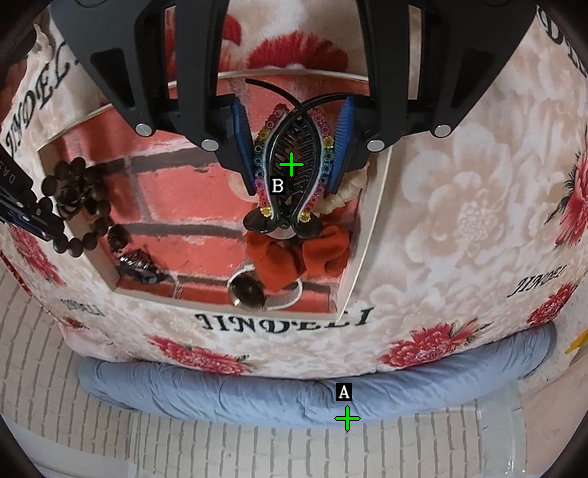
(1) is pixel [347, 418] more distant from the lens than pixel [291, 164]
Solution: Yes.
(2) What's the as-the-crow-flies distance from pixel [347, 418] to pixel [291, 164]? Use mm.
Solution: 689 mm.
